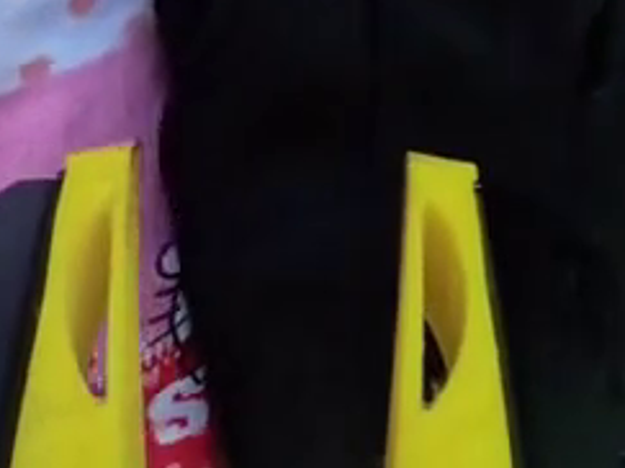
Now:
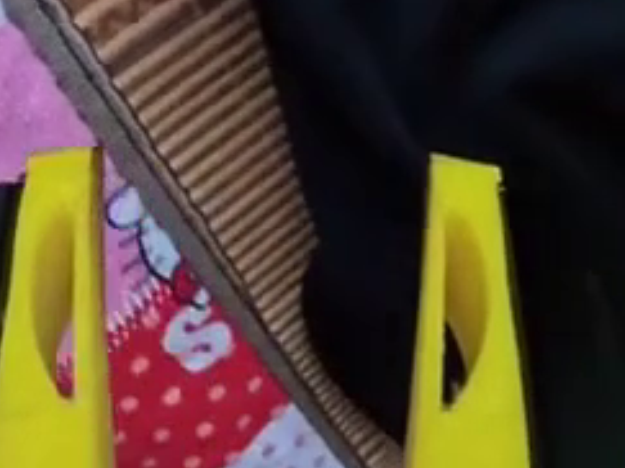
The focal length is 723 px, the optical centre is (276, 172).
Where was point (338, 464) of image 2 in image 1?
out of view
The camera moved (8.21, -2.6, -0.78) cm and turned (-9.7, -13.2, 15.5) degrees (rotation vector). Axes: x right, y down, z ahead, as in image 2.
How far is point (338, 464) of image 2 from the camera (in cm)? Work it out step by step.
Match in image 1: out of view, so can't triangulate
Estimated depth ≈ 40.0 cm
